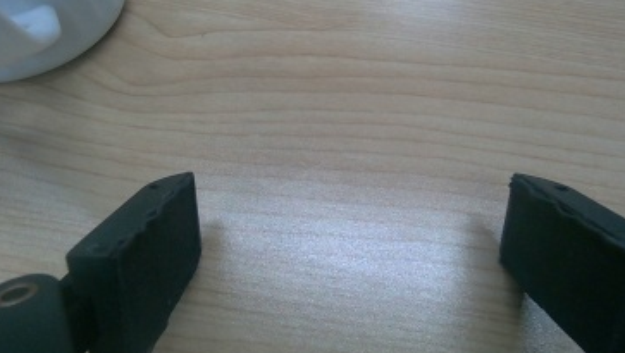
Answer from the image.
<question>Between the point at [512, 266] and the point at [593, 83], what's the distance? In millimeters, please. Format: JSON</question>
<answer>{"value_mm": 86}</answer>
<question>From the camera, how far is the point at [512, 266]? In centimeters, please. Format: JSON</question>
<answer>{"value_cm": 9.7}</answer>
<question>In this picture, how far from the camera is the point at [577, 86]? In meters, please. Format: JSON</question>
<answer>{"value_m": 0.134}</answer>
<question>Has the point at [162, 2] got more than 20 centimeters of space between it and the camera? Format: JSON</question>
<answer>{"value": false}</answer>
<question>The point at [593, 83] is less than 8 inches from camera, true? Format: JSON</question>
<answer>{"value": true}</answer>
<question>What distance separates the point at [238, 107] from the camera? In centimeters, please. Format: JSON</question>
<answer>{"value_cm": 12.7}</answer>
